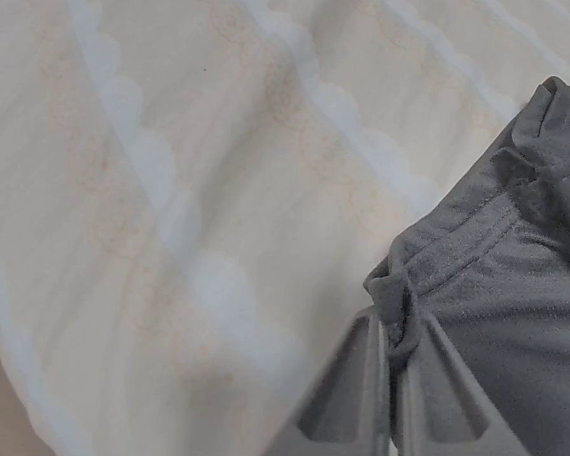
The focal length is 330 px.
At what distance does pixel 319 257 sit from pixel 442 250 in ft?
0.146

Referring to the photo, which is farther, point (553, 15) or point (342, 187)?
point (553, 15)

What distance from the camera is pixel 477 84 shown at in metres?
0.138

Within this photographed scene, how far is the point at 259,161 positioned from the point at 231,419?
0.083 m

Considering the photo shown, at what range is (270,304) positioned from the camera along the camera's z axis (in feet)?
0.351

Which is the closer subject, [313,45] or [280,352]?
[280,352]

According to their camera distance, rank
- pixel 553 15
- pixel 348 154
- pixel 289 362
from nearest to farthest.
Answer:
pixel 289 362, pixel 348 154, pixel 553 15

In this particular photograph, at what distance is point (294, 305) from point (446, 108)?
0.108 meters

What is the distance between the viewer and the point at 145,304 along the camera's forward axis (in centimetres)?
10.5

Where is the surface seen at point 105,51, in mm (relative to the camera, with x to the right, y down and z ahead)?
(-82, -69, 128)

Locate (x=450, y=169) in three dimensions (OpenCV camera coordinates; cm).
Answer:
(6.7, -2.2, 12.4)

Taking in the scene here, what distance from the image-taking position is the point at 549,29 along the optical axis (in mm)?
156

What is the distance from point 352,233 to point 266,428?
6.8 centimetres

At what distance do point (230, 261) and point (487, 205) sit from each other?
9.8 centimetres

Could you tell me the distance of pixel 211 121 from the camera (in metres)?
0.122

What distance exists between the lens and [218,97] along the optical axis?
0.412 ft

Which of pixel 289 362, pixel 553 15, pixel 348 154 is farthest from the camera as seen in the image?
pixel 553 15

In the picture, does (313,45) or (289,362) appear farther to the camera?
(313,45)

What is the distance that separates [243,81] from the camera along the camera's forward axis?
0.128m

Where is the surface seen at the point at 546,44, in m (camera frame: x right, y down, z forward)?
(0.173, -0.120, 0.151)

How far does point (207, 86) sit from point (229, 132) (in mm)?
24

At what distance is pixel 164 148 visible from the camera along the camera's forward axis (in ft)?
0.389

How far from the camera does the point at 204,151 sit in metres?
0.119
